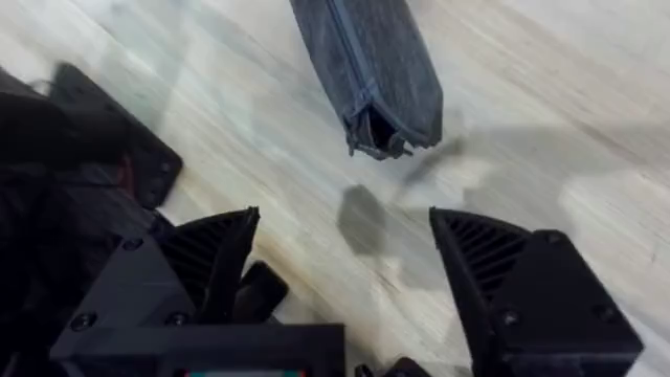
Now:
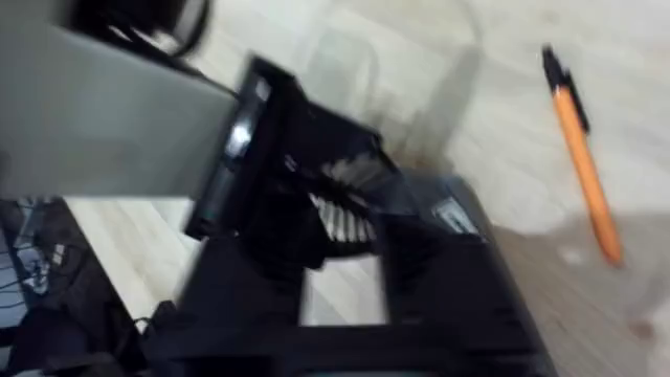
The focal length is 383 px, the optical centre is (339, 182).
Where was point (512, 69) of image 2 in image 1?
out of view
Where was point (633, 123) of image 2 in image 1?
out of view
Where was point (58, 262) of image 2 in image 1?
out of view
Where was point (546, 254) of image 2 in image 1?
out of view
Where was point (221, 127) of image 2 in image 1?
out of view
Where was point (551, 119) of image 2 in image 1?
out of view
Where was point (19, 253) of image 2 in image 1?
out of view
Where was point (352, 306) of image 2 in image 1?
[253, 19]
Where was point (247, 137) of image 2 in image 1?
out of view
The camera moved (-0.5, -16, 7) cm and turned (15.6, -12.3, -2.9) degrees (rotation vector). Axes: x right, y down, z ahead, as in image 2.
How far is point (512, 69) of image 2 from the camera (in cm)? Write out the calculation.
Match in image 1: out of view, so can't triangulate
Depth ≈ 28.3 cm
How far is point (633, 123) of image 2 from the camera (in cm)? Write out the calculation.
Match in image 1: out of view, so can't triangulate
Depth ≈ 24.1 cm
